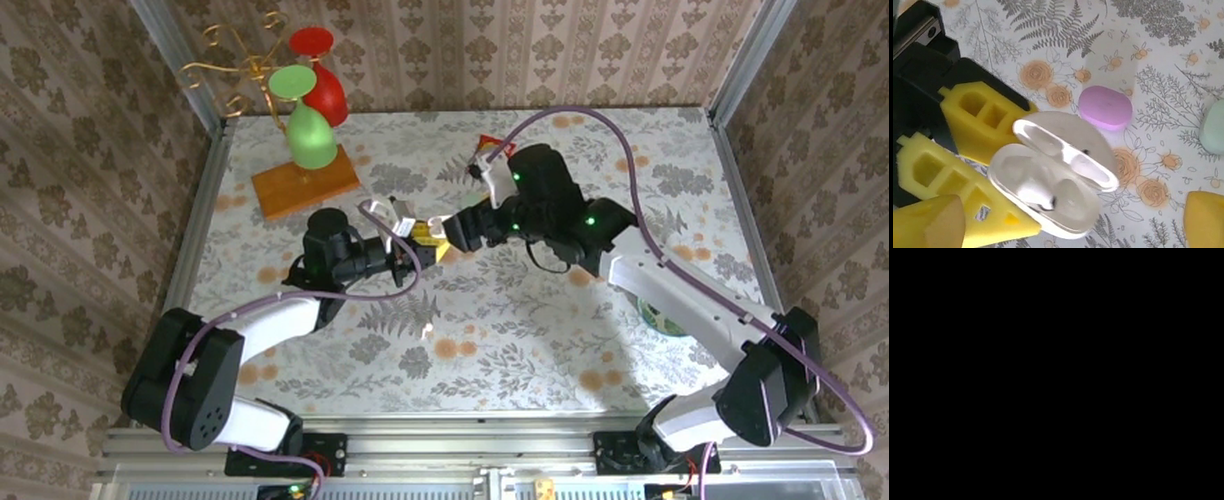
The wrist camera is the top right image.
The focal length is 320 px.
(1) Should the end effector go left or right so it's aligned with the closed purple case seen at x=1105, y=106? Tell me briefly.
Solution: Should be right.
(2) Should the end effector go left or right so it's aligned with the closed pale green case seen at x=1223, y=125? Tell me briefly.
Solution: Should be right.
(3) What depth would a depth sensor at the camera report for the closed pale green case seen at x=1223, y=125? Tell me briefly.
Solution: Somewhere near 32.6 centimeters.
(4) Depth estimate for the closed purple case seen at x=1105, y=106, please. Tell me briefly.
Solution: 34.0 centimeters from the camera.
